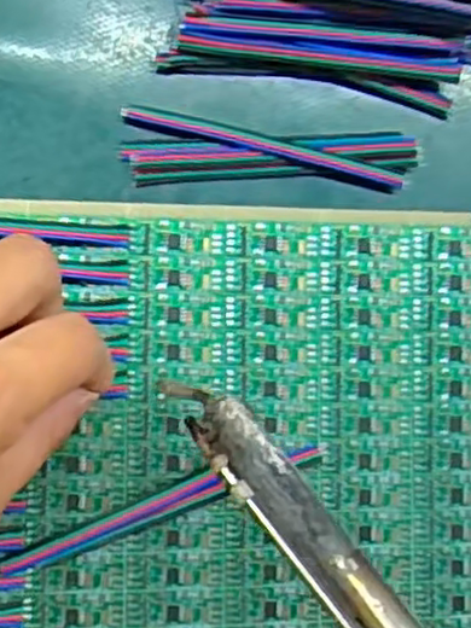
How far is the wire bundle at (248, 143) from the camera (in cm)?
27.0
